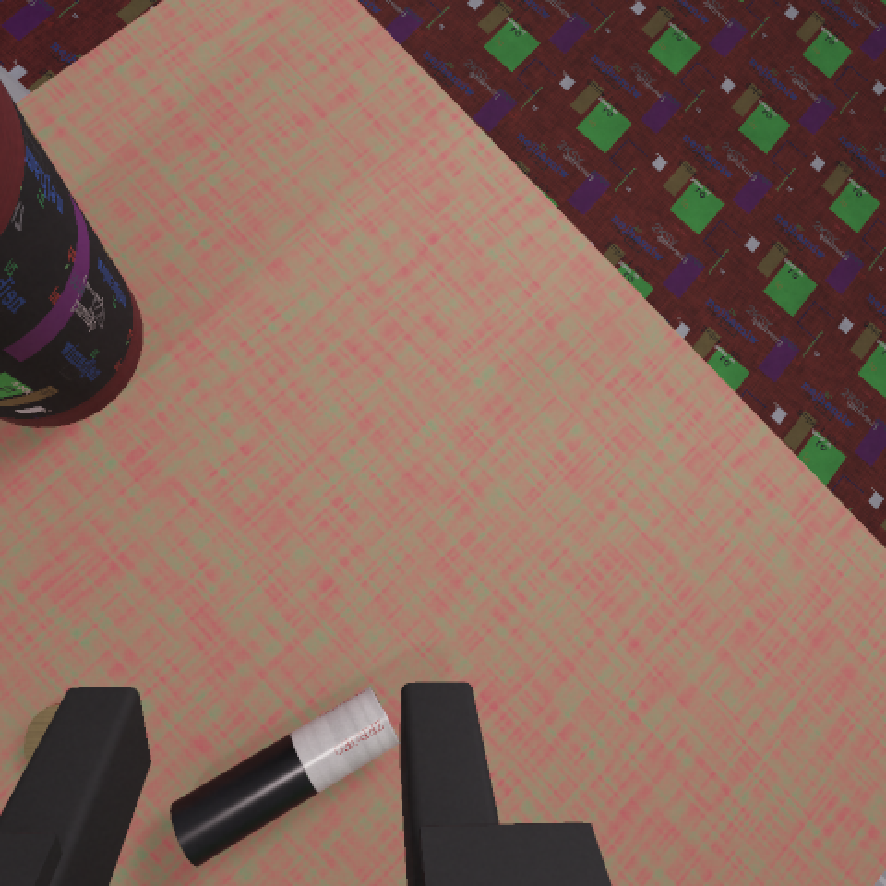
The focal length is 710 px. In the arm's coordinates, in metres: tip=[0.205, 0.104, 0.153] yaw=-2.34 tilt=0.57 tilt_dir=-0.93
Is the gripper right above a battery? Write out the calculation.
Battery: pixel (281, 778)
Where the gripper would land: (282, 653)
Offset right in the picture ≈ 0.001 m
Offset up in the picture ≈ -0.031 m
Picture right, in the arm's axes = (cos(yaw), sin(yaw)) = (cos(-2.34), sin(-2.34)) = (-0.696, -0.718)
Picture up, in the arm's axes = (-sin(yaw), cos(yaw)) = (0.718, -0.696)
Move = offset right × picture right + offset up × picture up = 0.001 × (-0.696, -0.718) + (-0.031) × (0.718, -0.696) = (-0.023, 0.021) m
Goal = tip + move = (0.205, 0.104) + (-0.023, 0.021) = (0.182, 0.125) m
Distance to move = √((-0.023)² + 0.021²) = 0.031 m
Lined up (within 0.02 m)? 0.031 ≥ 0.02, so no
